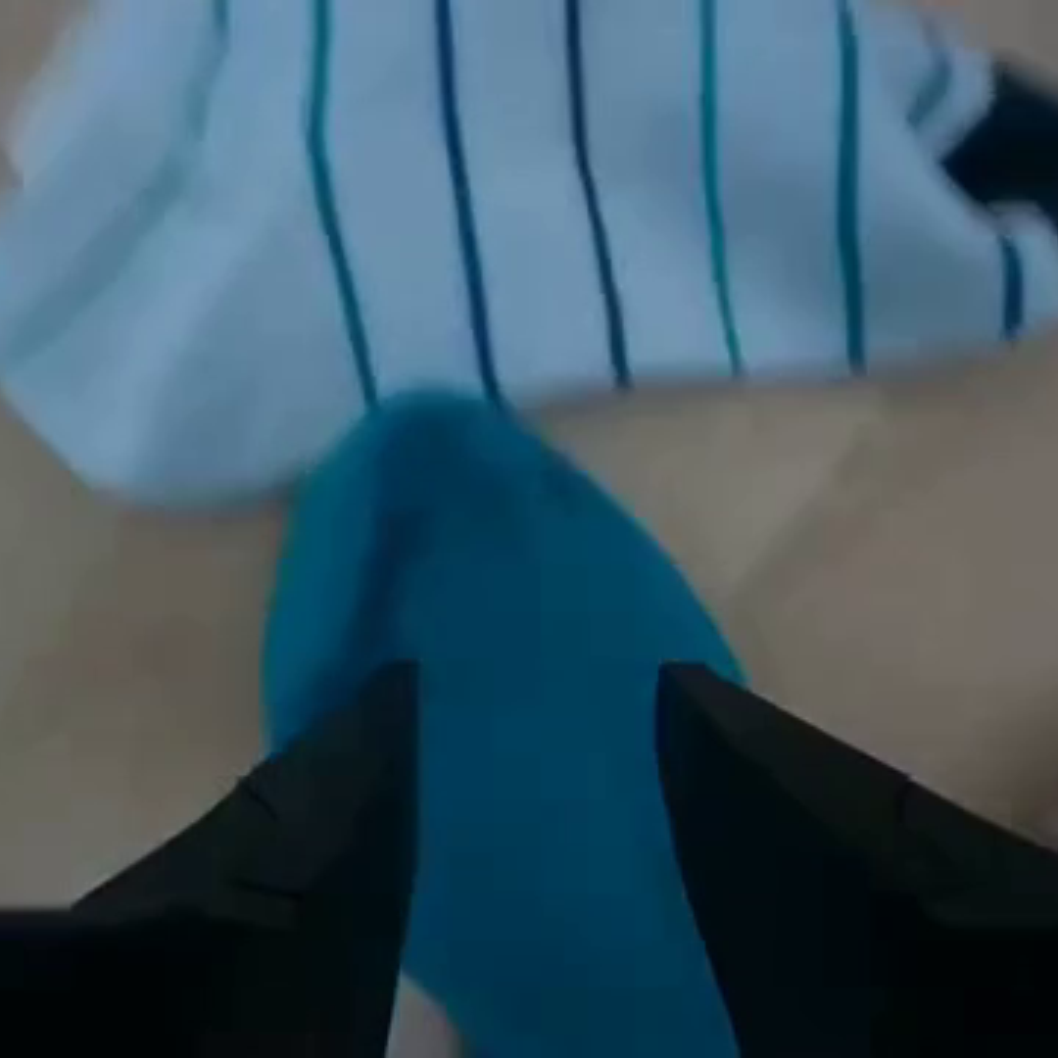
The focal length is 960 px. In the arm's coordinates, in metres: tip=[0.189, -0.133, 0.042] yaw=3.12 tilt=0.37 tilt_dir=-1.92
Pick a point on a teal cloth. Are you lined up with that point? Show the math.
Teal cloth: at (506, 706)
Spot straight below the gripper: (489, 662)
Offset right in the picture ≈ 0.002 m
Offset up in the picture ≈ -0.007 m
Picture right, in the arm's axes = (cos(yaw), sin(yaw)) = (cos(3.12), sin(3.12)) = (-1.000, 0.022)
Picture up, in the arm's axes = (-sin(yaw), cos(yaw)) = (-0.022, -1.000)
Move = offset right · picture right + offset up · picture up = 0.002 · (-1.000, 0.022) + (-0.007) · (-0.022, -1.000) = (-0.002, 0.007) m
Goal = tip + move = (0.189, -0.133) + (-0.002, 0.007) = (0.187, -0.126) m
Distance to move = √((-0.002)² + 0.007²) = 0.007 m
Lined up (within 0.02 m)? 0.007 < 0.02, so yes
